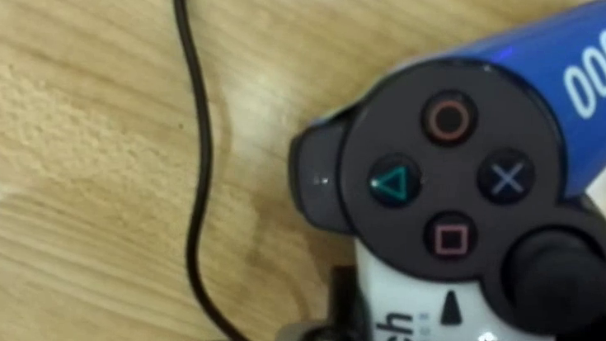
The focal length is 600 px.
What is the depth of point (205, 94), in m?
0.161
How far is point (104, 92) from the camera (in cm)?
16.0
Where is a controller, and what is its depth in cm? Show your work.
Pixel: (447, 170)
Endpoints: (448, 51), (586, 326)
Size in the image = √((586 - 448)² + (326 - 51)²) = 308 px
Physical size ≈ 6.3 cm
Depth = focal length × physical size / size in the image = 600 × 6.3 / 308 = 12.3 cm
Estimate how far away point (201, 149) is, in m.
0.165
